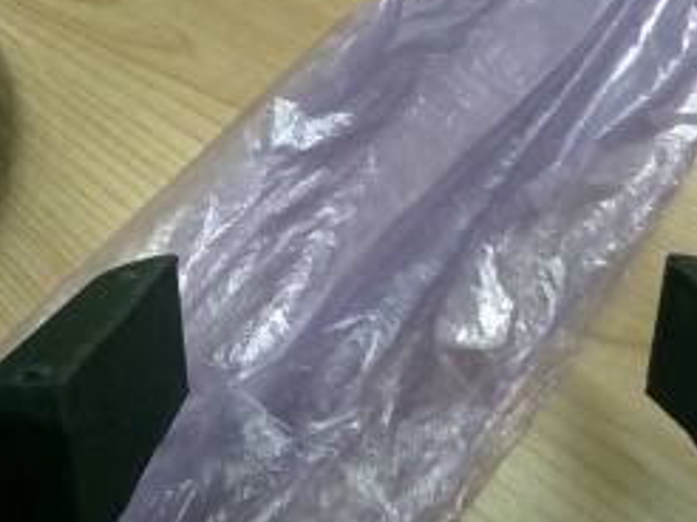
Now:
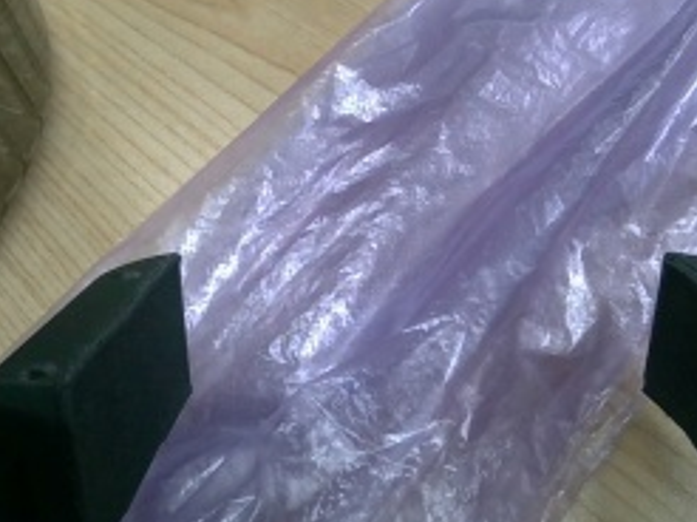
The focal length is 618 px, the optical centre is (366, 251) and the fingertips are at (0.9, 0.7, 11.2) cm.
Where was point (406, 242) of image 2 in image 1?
[338, 255]
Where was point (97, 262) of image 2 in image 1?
[57, 286]
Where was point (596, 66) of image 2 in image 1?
[511, 89]
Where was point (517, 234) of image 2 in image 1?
[427, 241]
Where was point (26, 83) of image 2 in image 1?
out of view
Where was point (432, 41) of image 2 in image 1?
[363, 73]
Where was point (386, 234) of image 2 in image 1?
[319, 248]
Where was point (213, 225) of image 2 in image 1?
[164, 248]
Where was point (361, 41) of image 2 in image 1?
[299, 76]
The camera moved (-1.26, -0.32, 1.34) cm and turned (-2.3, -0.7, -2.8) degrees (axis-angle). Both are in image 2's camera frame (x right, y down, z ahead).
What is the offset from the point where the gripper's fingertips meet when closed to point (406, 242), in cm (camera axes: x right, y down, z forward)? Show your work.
Same point in image 1: (338, 255)
Lens distortion: small
With the camera's turn undone = (338, 255) rotated by (2.3, 0.7, 2.8) degrees = (346, 229)
Shift in x = 346 - 406 = -60 px
Pixels from centre = 346 - 366 = -20 px
Depth = (focal length * move right - pixels from centre * move ahead) / shift = (618 * (-1.26) - (-20) * 1.34) / (-60) = (-778.68 - (-26.8)) / (-60) = -751.88 / (-60) = 12.5 cm
Right of the camera = (x - centre x) * depth / focal length = (406 - 366) * 12.5 / 618 = 0.8 cm
Down from the camera = (y - centre y) * depth / focal length = (242 - 251) * 12.5 / 618 = -0.2 cm
Offset = (right, down, depth) - fingertips = (0.8, -0.2, 12.5) - (0.9, 0.7, 11.2) = (-0.1, -0.9, 1.3) cm
Is that point where the fingertips would close? maybe
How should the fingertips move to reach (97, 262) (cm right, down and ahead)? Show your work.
Same point in image 1: (57, 286)
Lens distortion: small
With the camera's turn undone = (57, 286) rotated by (2.3, 0.7, 2.8) degrees = (66, 246)
Shift in x = 66 - 97 = -31 px
Pixels from centre = 66 - 366 = -300 px
Depth = (focal length * move right - pixels from centre * move ahead) / shift = (618 * (-1.26) - (-300) * 1.34) / (-31) = (-778.68 - (-402)) / (-31) = -376.68 / (-31) = 12.2 cm
Right of the camera = (x - centre x) * depth / focal length = (97 - 366) * 12.2 / 618 = -5.3 cm
Down from the camera = (y - centre y) * depth / focal length = (262 - 251) * 12.2 / 618 = 0.2 cm
Offset = (right, down, depth) - fingertips = (-5.3, 0.2, 12.2) - (0.9, 0.7, 11.2) = (-6.2, -0.5, 1.0) cm
Is that point where the fingertips would close? no
